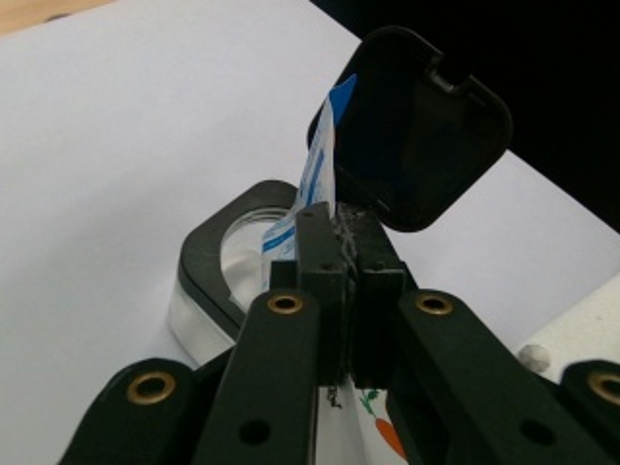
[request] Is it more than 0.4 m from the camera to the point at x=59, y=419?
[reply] no
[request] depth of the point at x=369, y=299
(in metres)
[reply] 0.086 m
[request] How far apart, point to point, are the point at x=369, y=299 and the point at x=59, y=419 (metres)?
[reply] 0.184 m
